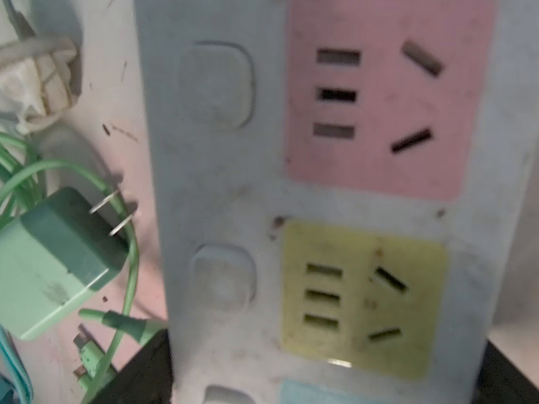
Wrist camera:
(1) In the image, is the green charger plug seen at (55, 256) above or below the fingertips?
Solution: Above.
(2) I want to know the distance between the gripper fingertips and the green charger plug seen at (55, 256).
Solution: 11.3 cm.
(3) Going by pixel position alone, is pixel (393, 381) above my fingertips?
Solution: No.
